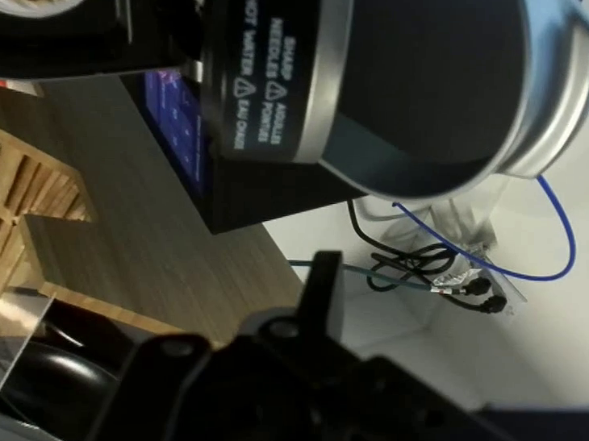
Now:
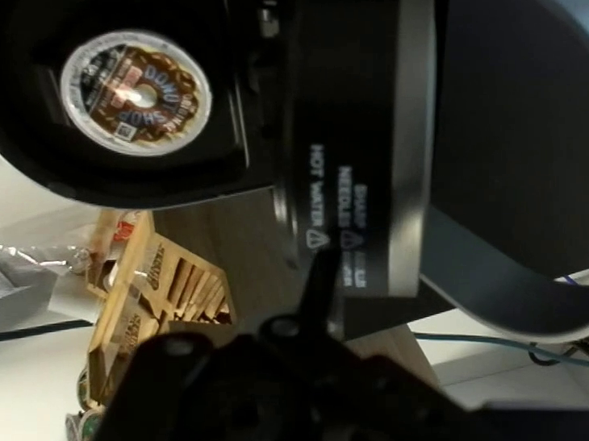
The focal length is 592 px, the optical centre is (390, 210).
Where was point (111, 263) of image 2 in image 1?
out of view
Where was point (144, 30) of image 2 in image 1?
out of view
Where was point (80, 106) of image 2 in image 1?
out of view
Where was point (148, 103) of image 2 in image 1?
out of view
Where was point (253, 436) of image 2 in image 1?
on the gripper
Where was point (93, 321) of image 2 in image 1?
out of view
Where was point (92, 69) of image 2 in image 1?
out of view
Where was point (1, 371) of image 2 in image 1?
out of view
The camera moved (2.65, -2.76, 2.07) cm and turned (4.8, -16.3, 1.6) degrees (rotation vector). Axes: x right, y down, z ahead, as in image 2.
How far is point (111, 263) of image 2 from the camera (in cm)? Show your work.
Match in image 1: out of view, so can't triangulate
Estimated depth ~ 56.5 cm
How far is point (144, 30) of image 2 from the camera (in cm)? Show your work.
Match in image 1: out of view, so can't triangulate
Estimated depth ~ 20.7 cm
